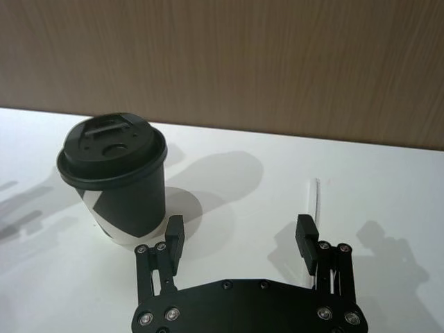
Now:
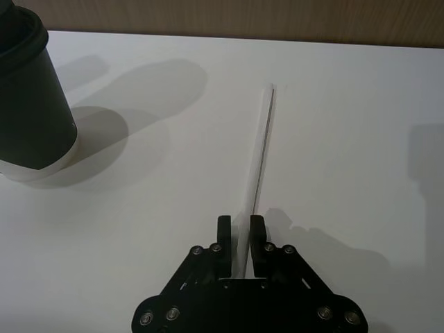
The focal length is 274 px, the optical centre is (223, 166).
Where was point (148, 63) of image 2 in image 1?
[215, 153]
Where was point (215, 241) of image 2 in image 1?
hidden
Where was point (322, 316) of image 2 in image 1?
on the gripper
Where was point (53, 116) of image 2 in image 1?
[156, 199]
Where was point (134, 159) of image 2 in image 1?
[208, 235]
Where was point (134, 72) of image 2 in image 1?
[204, 160]
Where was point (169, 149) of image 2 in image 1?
[235, 228]
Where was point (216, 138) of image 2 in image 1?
[273, 222]
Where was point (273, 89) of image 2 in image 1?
[317, 183]
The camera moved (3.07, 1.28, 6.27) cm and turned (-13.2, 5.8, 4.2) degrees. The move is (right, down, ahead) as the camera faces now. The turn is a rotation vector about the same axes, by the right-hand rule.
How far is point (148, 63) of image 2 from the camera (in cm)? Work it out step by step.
Same point in image 1: (215, 153)
Lens distortion: small
With the camera's turn undone = (215, 153) rotated by (13.2, -5.8, -4.2) degrees = (183, 89)
Disparity in x = 183 - 148 = 35 px
Pixels from centre = 183 - 223 = -40 px
Depth = (focal length * move right - pixels from centre * move ahead) / disparity = (274 * 3.07 - (-40) * 6.27) / 35 = (841.18 - (-250.8)) / 35 = 1091.98 / 35 = 31.2 cm
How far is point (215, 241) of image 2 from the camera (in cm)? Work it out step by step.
Same point in image 1: hidden, so can't triangulate
Estimated depth: about 18.3 cm
